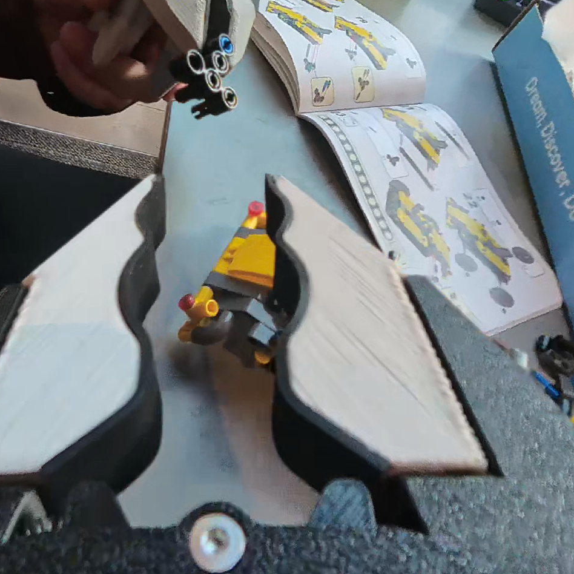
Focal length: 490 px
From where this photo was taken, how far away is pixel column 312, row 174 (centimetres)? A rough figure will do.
32 centimetres
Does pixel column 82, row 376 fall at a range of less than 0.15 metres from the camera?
yes
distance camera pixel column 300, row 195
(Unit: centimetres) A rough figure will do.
12 centimetres
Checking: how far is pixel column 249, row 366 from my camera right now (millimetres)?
237 millimetres
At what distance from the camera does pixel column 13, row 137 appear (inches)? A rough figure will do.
39 inches
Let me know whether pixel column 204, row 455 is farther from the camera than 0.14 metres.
yes
